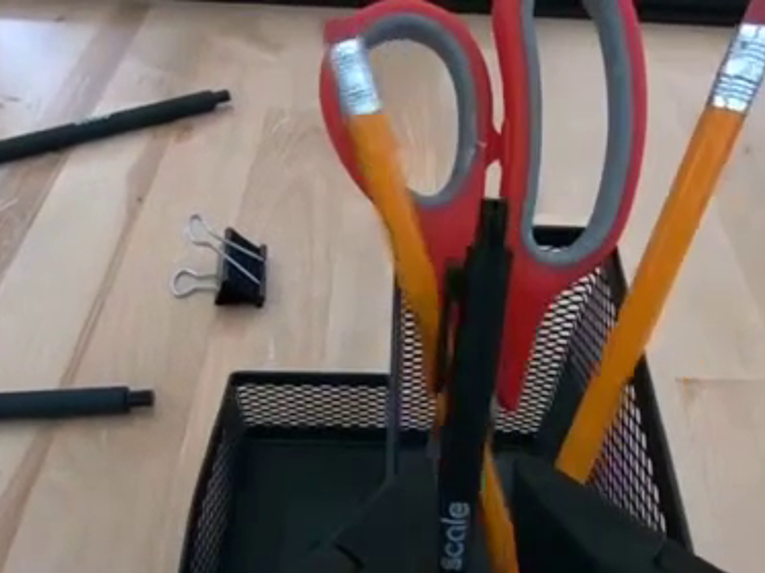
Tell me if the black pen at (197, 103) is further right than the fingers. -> No
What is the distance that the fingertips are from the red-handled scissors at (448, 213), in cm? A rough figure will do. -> About 7 cm
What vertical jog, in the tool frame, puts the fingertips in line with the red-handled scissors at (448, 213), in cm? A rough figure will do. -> 4 cm up
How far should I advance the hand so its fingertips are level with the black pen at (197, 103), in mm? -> About 292 mm
